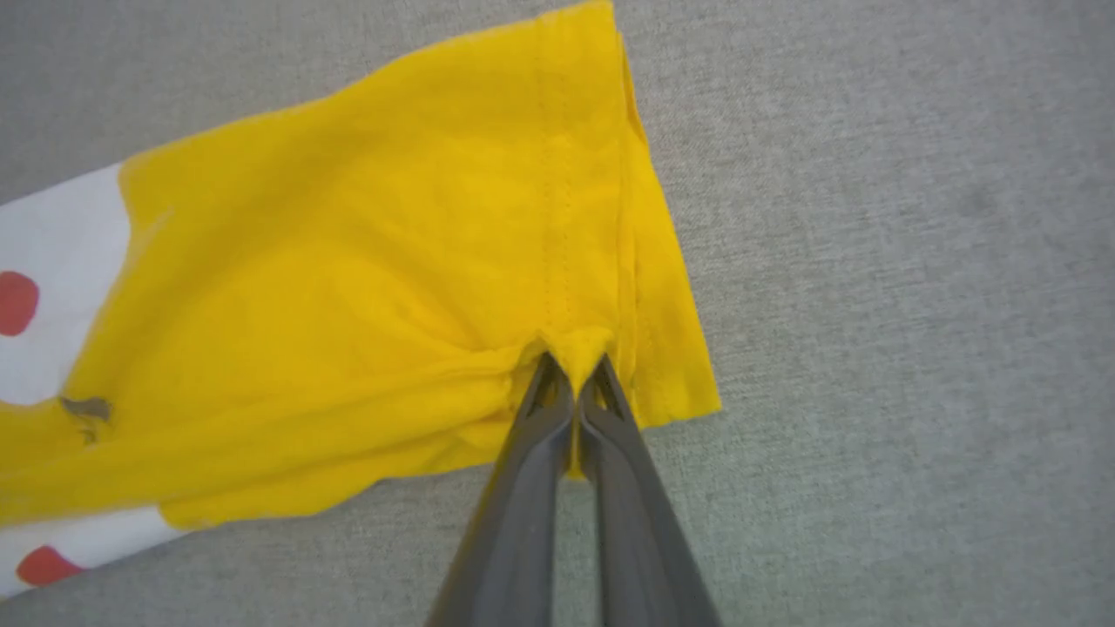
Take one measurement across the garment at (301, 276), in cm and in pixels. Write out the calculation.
Physical size ~ 11.1 cm
Edge pixels: (259, 114), (358, 492)
Size in pixels = sqrt((358 - 259)**2 + (492 - 114)**2) = 391 px
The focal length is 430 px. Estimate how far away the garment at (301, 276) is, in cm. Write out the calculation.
Depth = focal length * physical size / size in pixels = 430 * 11.1 / 391 = 12.2 cm
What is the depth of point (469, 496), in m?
0.108
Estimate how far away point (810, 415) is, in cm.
10.0
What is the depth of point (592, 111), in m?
0.111
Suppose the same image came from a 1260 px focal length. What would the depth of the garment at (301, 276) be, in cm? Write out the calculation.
Depth = focal length * physical size / size in pixels = 1260 * 11.1 / 391 = 35.8 cm
